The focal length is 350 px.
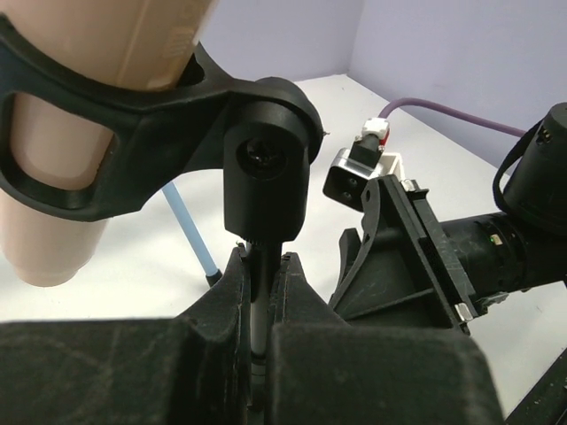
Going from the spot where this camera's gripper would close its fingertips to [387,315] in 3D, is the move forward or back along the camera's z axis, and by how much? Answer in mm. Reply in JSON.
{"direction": "forward", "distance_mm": 30}

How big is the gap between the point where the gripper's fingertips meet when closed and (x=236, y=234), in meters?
0.053

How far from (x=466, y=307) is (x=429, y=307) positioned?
0.058 feet

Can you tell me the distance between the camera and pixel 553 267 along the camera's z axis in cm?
21.8

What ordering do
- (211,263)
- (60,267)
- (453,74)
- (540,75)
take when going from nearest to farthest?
(60,267) → (211,263) → (540,75) → (453,74)

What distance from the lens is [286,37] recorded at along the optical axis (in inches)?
29.75

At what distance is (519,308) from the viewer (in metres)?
0.425

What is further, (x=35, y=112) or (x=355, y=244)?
(x=355, y=244)

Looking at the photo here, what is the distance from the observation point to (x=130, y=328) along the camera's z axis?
0.110ft

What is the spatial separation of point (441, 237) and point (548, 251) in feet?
0.255

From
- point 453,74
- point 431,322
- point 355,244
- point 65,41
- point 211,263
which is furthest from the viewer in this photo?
point 453,74

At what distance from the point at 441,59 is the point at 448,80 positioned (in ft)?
0.148

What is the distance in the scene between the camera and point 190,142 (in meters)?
0.082

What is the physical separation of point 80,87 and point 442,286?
18.5cm

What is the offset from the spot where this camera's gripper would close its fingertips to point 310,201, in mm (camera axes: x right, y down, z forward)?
(43, -42, 369)

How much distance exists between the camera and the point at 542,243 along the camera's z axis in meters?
0.212

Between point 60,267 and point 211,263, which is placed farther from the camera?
point 211,263

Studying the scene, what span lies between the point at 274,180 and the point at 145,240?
38.6cm

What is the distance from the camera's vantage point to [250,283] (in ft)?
0.356

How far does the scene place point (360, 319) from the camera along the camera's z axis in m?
0.177

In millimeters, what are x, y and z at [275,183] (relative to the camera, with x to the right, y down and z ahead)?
(-3, -8, 84)

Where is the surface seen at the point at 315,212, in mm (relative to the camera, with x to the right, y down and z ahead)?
(43, -6, 502)

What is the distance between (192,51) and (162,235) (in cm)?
38.8

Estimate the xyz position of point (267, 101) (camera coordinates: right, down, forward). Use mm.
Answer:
(-4, -26, 77)

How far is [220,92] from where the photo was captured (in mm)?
76

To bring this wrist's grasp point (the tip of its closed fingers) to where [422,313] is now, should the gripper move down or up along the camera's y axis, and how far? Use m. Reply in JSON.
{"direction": "down", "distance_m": 0.032}
